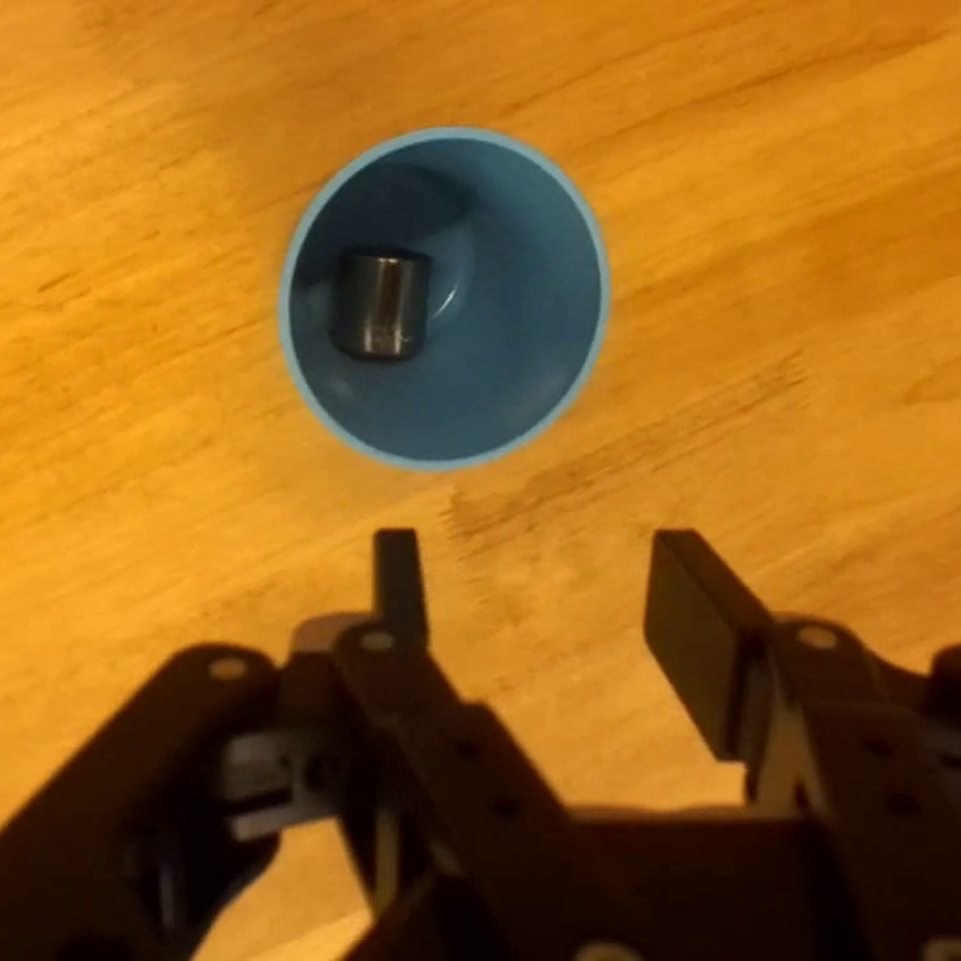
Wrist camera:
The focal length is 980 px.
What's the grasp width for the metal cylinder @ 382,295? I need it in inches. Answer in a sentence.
The breadth of the metal cylinder @ 382,295 is about 1.0 inches.

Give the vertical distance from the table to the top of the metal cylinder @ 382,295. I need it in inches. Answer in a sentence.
The top of the metal cylinder @ 382,295 is 1.2 inches above the table.

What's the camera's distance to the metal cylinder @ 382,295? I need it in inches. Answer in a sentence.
In this image, the depth of the metal cylinder @ 382,295 is roughly 10.6 inches.

